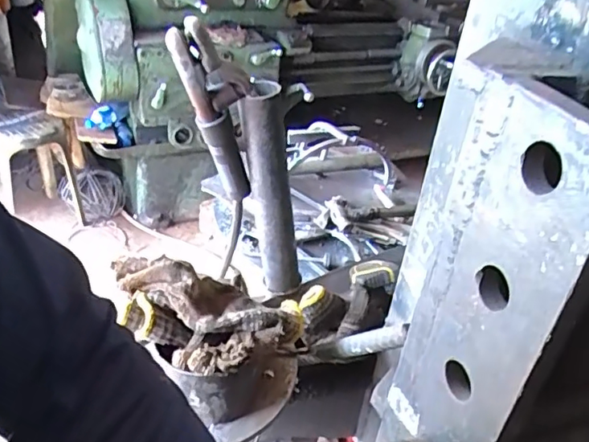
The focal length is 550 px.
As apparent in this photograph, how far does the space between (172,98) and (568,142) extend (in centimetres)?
199.5

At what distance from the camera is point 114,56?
6.299 ft

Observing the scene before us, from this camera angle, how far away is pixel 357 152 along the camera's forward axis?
1.117 metres

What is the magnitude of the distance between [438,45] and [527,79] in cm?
208.0

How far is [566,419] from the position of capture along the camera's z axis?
1.730 feet

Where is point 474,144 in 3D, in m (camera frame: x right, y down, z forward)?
(0.124, -0.053, 0.382)

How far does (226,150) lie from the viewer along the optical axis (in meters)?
0.642

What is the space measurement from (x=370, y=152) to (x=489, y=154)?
2.435 feet

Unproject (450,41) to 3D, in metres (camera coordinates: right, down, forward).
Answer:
(0.628, -0.723, 2.229)

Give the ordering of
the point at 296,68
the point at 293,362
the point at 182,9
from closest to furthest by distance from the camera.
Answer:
the point at 293,362, the point at 182,9, the point at 296,68

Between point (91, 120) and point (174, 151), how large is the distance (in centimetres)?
34.4

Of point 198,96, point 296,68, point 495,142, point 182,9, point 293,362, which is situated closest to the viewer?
point 495,142

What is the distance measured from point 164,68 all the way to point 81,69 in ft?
1.471

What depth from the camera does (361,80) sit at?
2466mm

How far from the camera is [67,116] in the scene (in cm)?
220.6

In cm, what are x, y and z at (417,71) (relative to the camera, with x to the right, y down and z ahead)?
(51.5, -62.7, 231.7)

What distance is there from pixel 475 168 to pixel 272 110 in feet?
0.929

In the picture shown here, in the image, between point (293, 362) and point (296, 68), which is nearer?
point (293, 362)

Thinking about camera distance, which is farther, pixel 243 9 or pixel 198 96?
pixel 243 9

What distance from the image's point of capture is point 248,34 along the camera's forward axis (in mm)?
2133

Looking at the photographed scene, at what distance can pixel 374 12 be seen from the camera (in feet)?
8.468

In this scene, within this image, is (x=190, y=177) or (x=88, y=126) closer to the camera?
(x=88, y=126)

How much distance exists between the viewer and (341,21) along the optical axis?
2.429 metres
